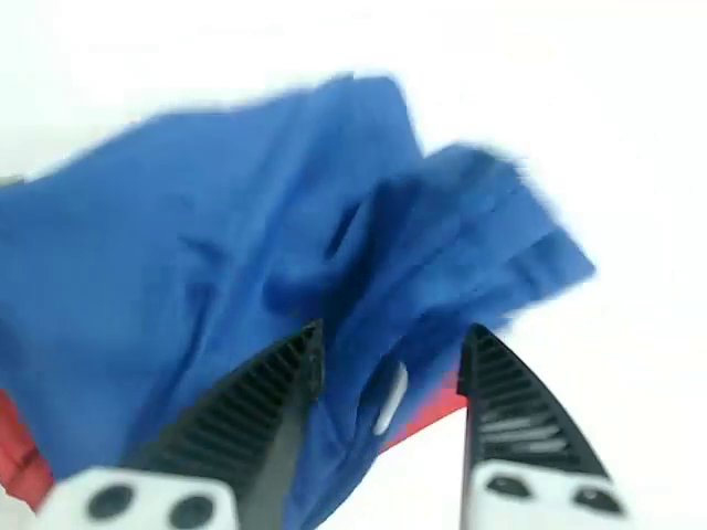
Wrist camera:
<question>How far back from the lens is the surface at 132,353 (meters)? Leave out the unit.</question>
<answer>0.151</answer>
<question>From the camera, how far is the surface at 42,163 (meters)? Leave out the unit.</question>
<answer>0.210</answer>
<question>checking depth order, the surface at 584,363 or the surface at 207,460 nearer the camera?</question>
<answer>surface at 207,460</answer>
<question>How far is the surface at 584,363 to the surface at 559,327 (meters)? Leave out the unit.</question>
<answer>0.026</answer>
